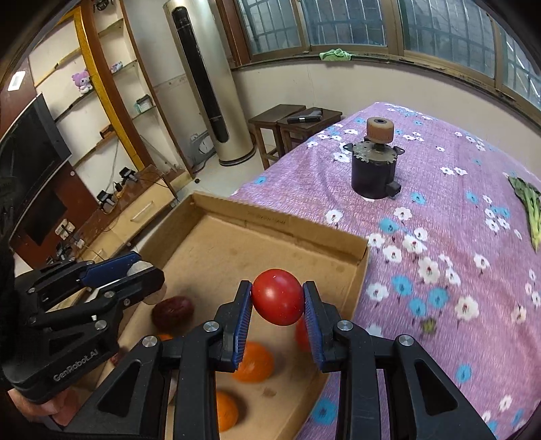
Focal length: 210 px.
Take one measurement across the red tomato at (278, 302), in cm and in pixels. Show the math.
Actual size ≈ 3.1 cm
Edge pixels: (278, 268), (278, 325)
Size in the image = 325 - 268 = 57 px
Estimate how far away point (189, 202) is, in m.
0.23
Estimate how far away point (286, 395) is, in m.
0.12
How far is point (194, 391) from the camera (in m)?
0.04
